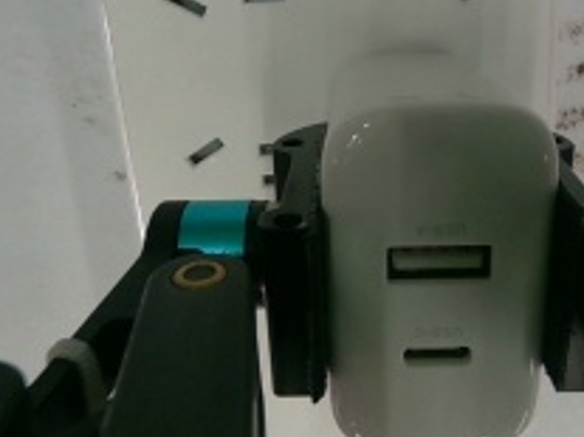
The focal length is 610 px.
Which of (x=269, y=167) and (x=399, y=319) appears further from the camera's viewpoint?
(x=269, y=167)

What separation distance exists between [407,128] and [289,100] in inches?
1.71

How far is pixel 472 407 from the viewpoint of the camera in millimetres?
91

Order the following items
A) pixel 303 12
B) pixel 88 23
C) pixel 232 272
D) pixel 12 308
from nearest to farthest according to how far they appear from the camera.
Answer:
pixel 232 272 < pixel 303 12 < pixel 88 23 < pixel 12 308

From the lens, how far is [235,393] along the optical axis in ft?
0.193

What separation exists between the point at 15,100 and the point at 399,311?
108mm

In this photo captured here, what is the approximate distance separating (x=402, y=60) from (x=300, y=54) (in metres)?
0.019

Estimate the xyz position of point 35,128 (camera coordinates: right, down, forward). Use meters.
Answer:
(-0.060, -0.022, 0.150)

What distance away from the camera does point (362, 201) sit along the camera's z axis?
81mm

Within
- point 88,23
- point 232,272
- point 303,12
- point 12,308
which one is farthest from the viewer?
point 12,308

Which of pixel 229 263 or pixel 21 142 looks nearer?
pixel 229 263

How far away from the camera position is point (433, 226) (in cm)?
8.1

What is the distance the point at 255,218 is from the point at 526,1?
66 mm

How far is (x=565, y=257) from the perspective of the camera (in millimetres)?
81

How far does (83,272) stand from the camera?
0.163 meters

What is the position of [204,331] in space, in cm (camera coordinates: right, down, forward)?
(-0.9, 1.2, 6.7)

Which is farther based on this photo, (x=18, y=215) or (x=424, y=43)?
(x=18, y=215)

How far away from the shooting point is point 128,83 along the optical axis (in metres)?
0.117

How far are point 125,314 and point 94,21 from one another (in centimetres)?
8.6

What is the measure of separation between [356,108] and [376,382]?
0.040 metres

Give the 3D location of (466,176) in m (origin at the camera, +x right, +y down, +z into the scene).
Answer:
(0.023, -0.006, 0.079)

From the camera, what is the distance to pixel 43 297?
16.6 centimetres

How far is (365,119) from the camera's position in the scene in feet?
0.256
